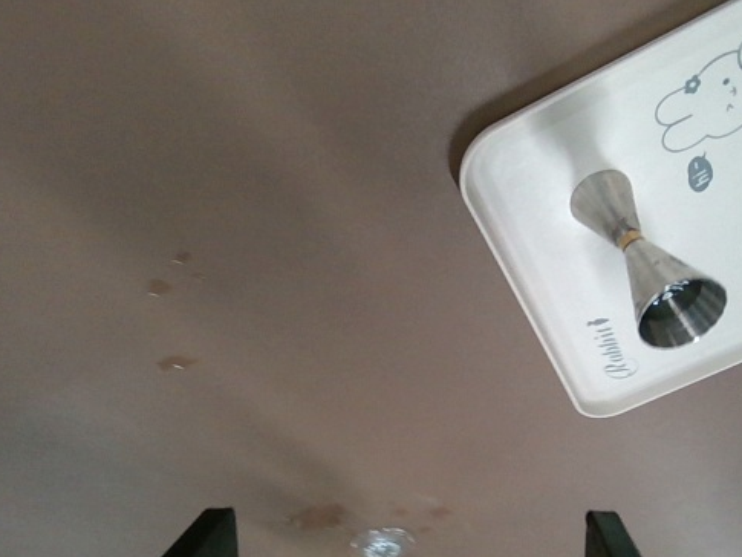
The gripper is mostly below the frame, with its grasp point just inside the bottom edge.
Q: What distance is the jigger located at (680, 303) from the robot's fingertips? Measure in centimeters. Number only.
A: 19.7
